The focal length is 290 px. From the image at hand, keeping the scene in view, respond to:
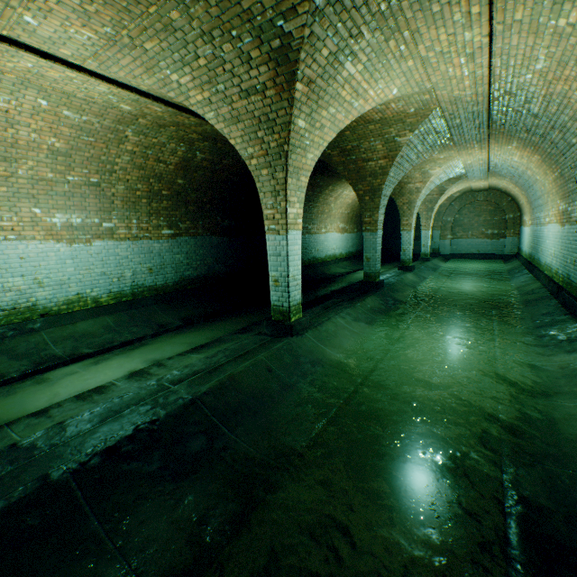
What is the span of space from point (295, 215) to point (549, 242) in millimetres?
9503

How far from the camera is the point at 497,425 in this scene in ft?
11.0

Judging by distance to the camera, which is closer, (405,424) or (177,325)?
(405,424)

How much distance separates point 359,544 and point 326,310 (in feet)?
16.4

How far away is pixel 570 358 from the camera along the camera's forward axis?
4.39 m

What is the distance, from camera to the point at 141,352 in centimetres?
595

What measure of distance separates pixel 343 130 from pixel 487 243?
17668 mm

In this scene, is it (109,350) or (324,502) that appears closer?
(324,502)

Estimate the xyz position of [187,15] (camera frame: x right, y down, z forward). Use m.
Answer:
(-1.15, -3.13, 3.31)

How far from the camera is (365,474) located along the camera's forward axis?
108 inches

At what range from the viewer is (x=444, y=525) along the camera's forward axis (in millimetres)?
2258

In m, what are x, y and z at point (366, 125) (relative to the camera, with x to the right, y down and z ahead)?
(1.89, -3.95, 7.00)

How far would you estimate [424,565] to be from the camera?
6.53ft

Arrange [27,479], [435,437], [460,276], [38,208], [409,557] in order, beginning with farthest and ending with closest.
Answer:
[460,276] → [38,208] → [435,437] → [27,479] → [409,557]

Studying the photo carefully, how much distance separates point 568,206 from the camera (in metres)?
7.33

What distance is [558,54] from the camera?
12.8ft

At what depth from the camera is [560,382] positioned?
388cm

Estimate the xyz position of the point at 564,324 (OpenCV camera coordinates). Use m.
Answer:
(5.38, 0.69, 5.62)

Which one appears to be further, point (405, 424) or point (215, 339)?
point (215, 339)

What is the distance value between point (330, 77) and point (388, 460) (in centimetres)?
481

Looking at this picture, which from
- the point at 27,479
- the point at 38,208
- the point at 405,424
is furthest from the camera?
the point at 38,208

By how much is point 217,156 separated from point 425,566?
359 inches

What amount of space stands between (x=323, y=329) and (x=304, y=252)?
9.78 metres
